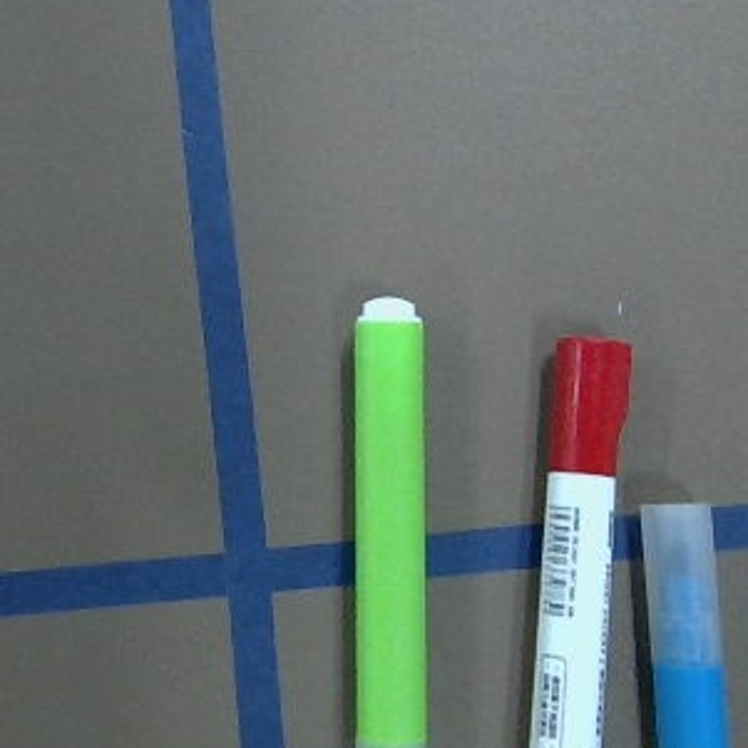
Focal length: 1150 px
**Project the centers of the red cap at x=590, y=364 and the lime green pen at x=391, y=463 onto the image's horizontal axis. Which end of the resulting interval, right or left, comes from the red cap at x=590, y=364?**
right

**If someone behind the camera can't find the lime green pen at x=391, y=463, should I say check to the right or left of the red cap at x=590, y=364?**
left

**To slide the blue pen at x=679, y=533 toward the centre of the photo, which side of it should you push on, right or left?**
right

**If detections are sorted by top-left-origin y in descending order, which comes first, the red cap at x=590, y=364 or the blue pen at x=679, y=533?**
the blue pen

